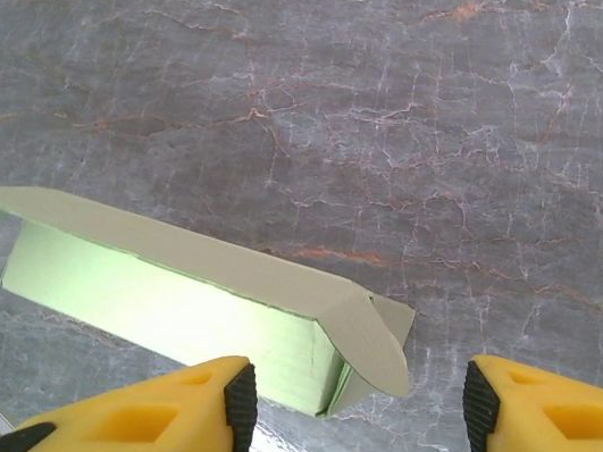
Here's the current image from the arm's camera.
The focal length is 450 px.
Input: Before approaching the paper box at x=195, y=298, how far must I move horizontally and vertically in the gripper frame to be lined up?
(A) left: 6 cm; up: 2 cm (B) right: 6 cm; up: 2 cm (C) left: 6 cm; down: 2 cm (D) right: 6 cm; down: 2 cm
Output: (C) left: 6 cm; down: 2 cm
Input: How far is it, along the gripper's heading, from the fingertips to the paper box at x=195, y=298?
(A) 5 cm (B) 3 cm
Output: (A) 5 cm
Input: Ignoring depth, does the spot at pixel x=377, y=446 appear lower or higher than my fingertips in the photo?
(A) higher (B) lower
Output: (B) lower
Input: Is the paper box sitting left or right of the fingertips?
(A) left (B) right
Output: (A) left
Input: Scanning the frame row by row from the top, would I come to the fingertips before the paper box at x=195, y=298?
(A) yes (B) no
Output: (B) no
